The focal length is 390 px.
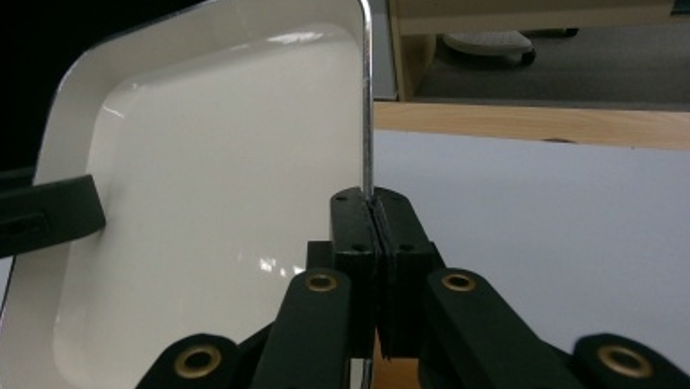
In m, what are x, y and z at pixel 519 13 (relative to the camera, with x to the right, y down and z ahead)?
(0.532, -0.554, 1.199)

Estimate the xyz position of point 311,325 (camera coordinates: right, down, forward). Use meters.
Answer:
(-0.005, 0.020, 0.058)

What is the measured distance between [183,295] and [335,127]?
0.104 metres

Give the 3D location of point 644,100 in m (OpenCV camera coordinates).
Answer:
(1.032, -0.324, 1.367)

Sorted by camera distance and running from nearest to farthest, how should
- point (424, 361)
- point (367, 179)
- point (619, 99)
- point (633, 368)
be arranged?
point (633, 368), point (424, 361), point (367, 179), point (619, 99)

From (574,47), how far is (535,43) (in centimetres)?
16.4

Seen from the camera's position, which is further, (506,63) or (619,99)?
(506,63)

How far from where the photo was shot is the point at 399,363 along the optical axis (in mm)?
232

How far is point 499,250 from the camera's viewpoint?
0.284 meters

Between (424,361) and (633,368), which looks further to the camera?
(424,361)

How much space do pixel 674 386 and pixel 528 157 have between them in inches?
13.07

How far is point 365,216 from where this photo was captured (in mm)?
93

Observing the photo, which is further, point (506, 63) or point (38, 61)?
point (506, 63)

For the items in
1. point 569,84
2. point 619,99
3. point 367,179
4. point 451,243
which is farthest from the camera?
point 569,84

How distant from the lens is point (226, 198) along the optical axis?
0.185 m

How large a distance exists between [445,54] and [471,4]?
0.693m

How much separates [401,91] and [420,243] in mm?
1518

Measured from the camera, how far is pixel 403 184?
357mm

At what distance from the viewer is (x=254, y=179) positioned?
0.599 ft

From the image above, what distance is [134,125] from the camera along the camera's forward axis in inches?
9.04

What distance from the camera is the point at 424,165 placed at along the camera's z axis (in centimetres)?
37.2

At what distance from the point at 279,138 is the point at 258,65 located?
50mm

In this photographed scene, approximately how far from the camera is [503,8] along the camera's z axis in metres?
1.205
